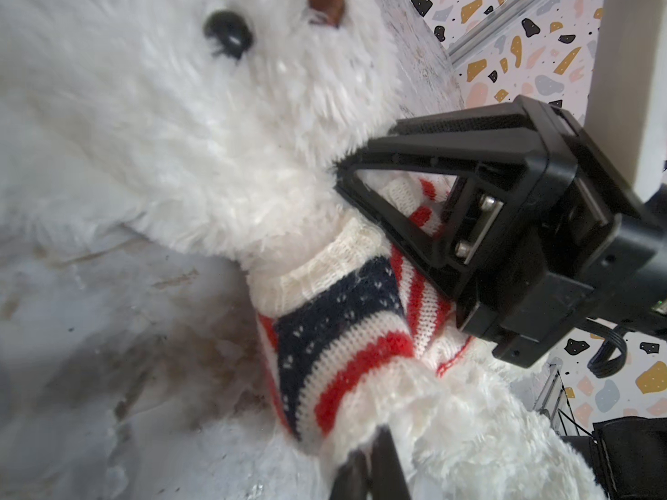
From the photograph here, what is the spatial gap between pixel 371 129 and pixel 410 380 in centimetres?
8.6

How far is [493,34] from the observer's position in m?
0.71

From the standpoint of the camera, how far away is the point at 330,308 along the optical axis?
0.11m

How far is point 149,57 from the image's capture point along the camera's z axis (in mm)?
88

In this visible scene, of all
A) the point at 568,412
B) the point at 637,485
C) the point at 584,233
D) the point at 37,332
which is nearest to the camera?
the point at 584,233

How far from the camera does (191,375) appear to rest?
5.05 inches

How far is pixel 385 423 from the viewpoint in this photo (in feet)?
0.27

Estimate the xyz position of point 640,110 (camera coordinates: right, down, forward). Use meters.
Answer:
(0.101, -0.043, 0.093)

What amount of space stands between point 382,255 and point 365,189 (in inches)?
1.14

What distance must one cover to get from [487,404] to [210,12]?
0.16 m

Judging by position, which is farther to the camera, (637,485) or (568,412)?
(568,412)

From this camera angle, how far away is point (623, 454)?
285mm

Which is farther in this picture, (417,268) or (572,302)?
(417,268)

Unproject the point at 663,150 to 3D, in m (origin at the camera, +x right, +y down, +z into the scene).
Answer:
(0.109, -0.031, 0.092)

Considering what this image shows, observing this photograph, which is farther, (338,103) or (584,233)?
(338,103)

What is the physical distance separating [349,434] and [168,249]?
104 mm

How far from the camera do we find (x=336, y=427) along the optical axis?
86 millimetres

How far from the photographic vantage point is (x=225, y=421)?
0.429 feet

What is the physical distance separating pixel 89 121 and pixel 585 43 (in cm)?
86.7

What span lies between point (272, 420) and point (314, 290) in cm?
7.3

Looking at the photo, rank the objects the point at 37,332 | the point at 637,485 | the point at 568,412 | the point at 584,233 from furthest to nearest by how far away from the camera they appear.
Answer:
the point at 568,412 → the point at 637,485 → the point at 37,332 → the point at 584,233

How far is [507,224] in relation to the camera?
10.3 cm

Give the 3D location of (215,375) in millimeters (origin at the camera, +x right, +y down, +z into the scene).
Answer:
(-49, 50, 135)
